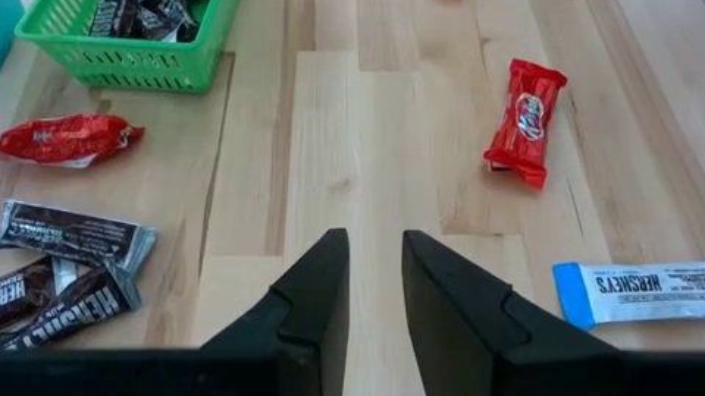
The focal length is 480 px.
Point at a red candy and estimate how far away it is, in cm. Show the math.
Location: (62, 137)
Endpoints: (58, 118), (64, 166)
Apparent span = √((64 - 58)² + (166 - 118)²) = 48 px
Real span ≈ 2.9 cm
Distance = focal length × real span / apparent span = 480 × 2.9 / 48 = 29.0 cm
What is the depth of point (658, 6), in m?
0.363
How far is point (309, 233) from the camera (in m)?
0.264
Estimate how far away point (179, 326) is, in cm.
23.8
